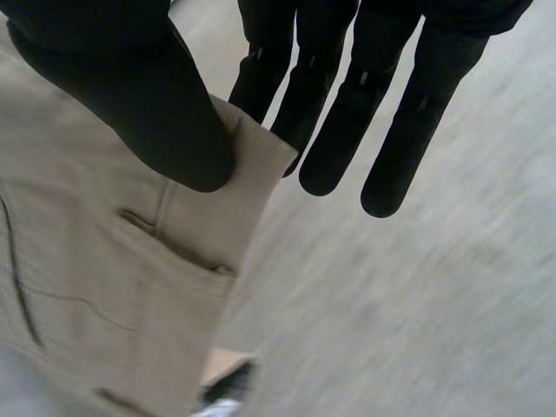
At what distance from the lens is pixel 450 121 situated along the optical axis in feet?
1.588

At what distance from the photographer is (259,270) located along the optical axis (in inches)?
18.96

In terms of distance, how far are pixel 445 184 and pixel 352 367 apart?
286mm

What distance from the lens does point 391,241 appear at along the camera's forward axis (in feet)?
1.577

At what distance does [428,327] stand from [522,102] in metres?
0.343

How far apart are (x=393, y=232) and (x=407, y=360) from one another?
0.175 meters

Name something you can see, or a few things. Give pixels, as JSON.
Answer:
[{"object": "waistband", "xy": [235, 174]}]

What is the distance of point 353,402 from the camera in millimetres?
453

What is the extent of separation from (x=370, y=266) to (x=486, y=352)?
0.185 meters

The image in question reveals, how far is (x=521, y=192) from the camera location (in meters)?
0.482

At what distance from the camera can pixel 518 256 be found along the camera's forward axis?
0.474 metres

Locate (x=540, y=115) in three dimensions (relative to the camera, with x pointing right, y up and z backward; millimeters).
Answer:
(374, 128, -477)

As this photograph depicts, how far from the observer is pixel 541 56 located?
18.68 inches

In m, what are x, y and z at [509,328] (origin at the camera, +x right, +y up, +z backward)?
(0.313, -0.165, -0.453)

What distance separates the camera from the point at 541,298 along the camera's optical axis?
457 mm
